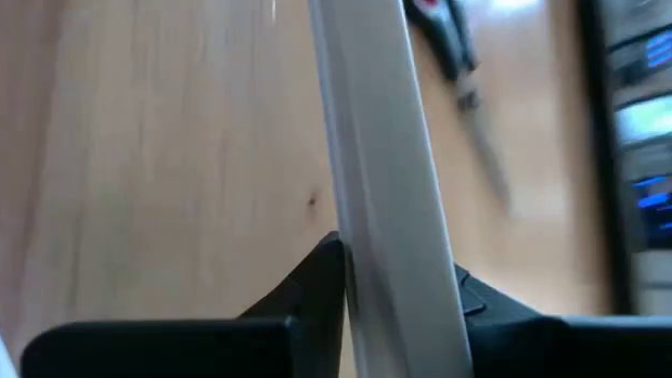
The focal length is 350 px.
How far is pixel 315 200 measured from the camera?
0.445 feet

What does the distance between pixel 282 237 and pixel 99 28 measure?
3.31 inches

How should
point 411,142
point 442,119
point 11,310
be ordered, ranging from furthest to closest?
point 442,119 → point 11,310 → point 411,142

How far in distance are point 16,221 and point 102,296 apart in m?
0.03

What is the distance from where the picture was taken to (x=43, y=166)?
8.9 cm

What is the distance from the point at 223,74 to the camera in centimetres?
12.0

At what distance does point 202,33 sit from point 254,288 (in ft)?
0.29

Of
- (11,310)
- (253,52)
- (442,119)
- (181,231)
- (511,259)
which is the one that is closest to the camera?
(11,310)

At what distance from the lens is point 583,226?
285 millimetres

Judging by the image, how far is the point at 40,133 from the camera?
0.09m

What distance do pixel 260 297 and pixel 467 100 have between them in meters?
0.16

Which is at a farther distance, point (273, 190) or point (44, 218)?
point (273, 190)

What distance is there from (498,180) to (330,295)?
0.593ft

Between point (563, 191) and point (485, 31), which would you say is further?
point (563, 191)

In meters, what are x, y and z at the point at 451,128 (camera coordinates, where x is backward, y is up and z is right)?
(-0.194, 0.033, 0.064)

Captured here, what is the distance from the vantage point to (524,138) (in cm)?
24.2

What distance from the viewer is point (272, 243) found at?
0.404ft

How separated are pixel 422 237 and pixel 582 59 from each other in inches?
14.78

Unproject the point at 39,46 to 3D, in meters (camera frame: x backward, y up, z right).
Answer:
(-0.091, 0.038, -0.078)

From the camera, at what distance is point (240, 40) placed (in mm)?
125

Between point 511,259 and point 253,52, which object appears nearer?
point 253,52

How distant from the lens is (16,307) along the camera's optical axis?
3.27 inches

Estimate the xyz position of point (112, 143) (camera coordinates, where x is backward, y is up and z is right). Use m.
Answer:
(-0.098, 0.013, -0.063)
